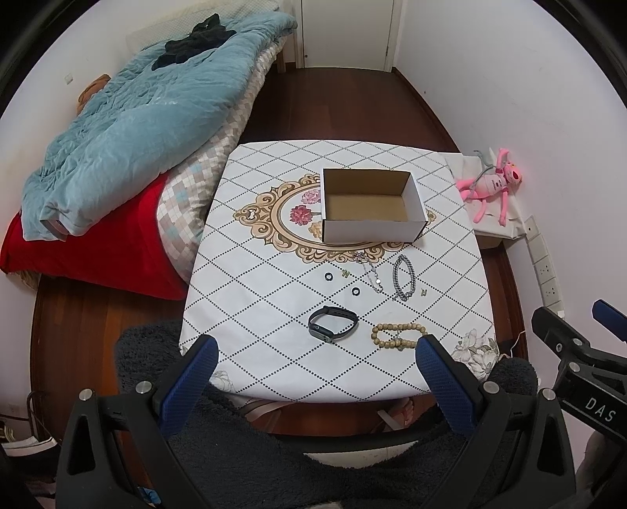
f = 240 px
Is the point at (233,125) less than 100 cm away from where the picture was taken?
yes

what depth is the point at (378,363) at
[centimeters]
34.9 cm

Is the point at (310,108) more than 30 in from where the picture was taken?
yes

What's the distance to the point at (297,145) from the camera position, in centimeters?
54.9 cm

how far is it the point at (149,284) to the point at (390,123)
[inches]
61.5 in

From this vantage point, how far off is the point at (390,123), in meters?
1.317 m

